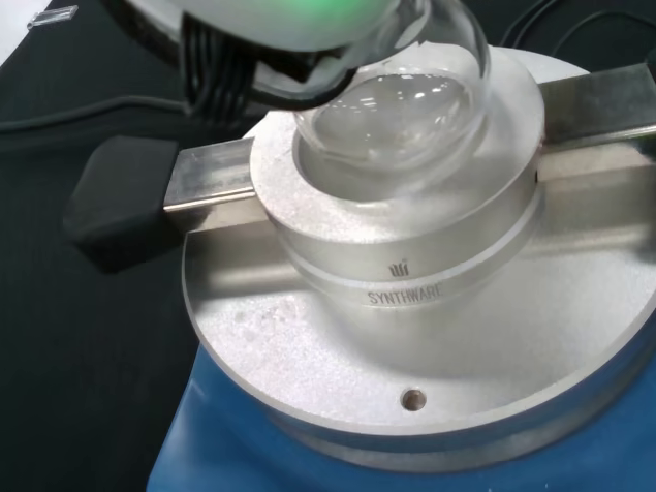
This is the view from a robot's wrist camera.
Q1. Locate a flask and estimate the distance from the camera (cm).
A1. (395, 100), 15.4 centimeters

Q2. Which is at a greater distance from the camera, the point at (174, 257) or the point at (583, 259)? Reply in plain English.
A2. The point at (174, 257) is further.

